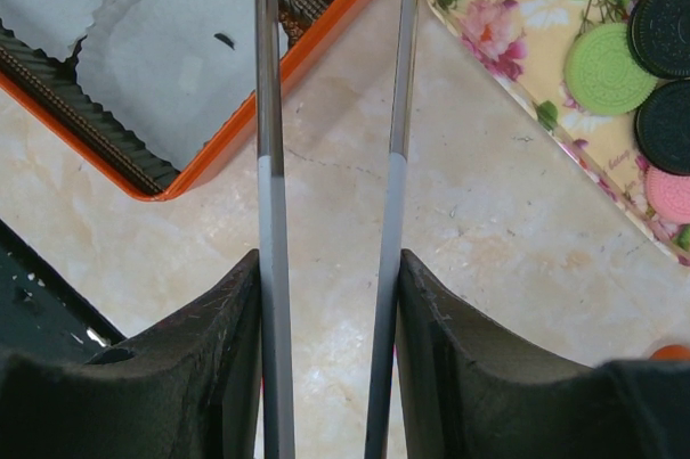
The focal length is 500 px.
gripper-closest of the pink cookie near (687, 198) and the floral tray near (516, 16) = The floral tray
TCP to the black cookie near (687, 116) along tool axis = 9.6 cm
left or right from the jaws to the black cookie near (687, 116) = Right
